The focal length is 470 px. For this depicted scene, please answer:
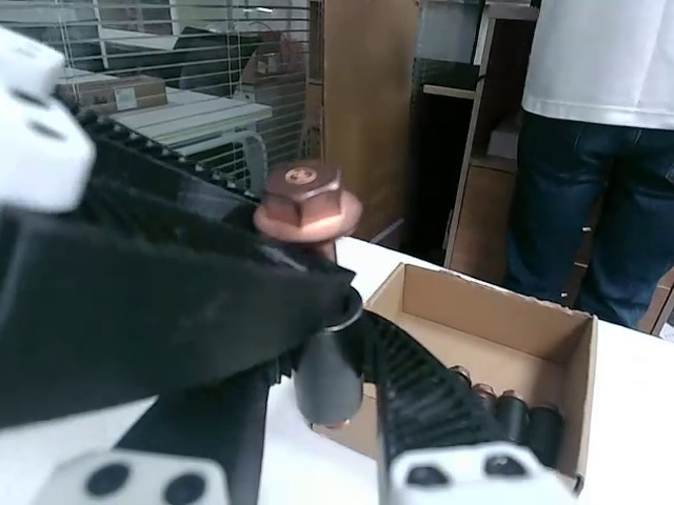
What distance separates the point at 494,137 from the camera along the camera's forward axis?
122.7 centimetres

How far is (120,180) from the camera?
10.0 cm

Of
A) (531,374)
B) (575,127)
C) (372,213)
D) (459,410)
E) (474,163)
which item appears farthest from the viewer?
(372,213)

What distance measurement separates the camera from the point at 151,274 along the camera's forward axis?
2.45 inches

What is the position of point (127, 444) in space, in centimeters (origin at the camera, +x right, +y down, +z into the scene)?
(-3.8, 3.3, 8.2)

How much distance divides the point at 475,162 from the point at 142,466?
1201mm

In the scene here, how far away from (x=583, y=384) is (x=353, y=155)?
106.0 cm

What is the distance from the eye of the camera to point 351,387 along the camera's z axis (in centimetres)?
13.0

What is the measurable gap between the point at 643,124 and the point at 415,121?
972 millimetres

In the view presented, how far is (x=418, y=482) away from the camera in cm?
7.4

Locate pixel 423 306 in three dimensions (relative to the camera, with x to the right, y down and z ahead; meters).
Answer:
(0.067, 0.047, 0.411)

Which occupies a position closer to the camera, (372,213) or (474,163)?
(474,163)

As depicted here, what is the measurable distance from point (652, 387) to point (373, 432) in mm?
232

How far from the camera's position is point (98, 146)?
0.311ft

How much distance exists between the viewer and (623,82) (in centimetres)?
68.4

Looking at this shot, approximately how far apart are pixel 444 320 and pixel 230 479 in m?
0.346

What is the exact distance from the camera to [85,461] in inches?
2.95

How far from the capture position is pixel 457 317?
0.400 m

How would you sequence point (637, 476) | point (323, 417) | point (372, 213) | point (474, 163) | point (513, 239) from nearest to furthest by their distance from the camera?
point (323, 417) → point (637, 476) → point (513, 239) → point (474, 163) → point (372, 213)

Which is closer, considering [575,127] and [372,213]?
[575,127]

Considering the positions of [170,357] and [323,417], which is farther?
[323,417]

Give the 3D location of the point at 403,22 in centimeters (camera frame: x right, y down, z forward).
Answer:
(16.1, -64.6, 133.7)

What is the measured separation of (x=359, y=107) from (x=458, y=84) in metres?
0.474
